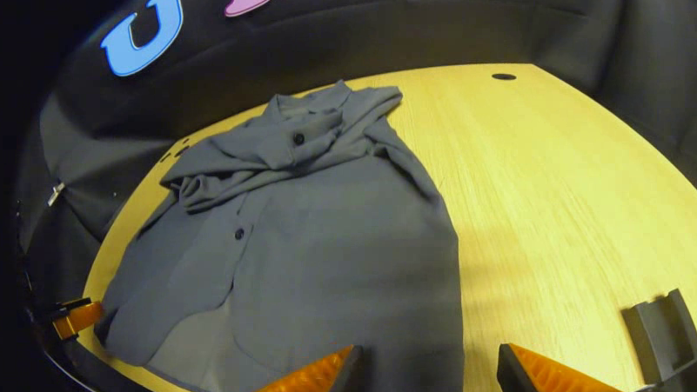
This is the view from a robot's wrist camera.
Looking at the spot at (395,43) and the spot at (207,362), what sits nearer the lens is the spot at (207,362).
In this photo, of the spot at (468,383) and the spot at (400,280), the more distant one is the spot at (400,280).
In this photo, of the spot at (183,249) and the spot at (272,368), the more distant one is the spot at (183,249).
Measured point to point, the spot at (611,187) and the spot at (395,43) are 57.8 centimeters apart.
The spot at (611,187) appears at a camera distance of 19.4 centimeters.
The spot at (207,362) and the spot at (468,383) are 21.9 centimeters apart.
